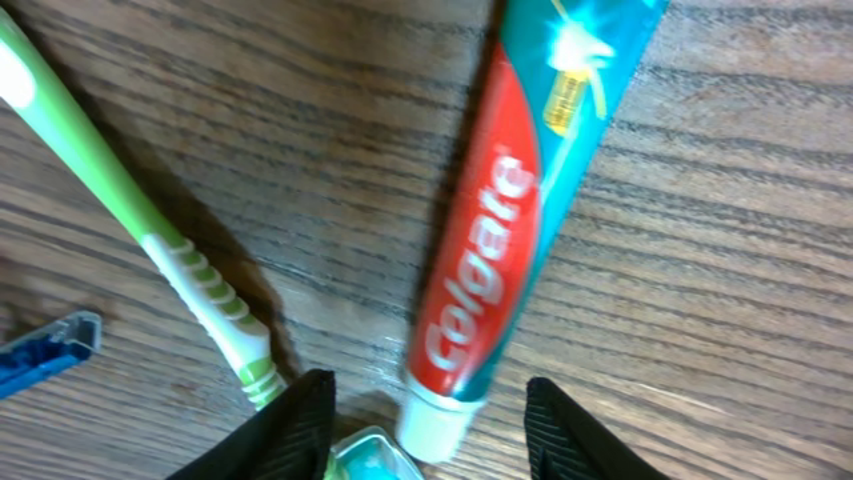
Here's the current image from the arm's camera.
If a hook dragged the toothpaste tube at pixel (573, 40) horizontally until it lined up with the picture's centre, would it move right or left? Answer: Left.
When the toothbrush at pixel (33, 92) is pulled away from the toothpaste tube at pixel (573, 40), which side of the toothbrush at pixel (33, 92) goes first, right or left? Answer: Left.
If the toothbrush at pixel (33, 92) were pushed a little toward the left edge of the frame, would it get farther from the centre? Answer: Yes.
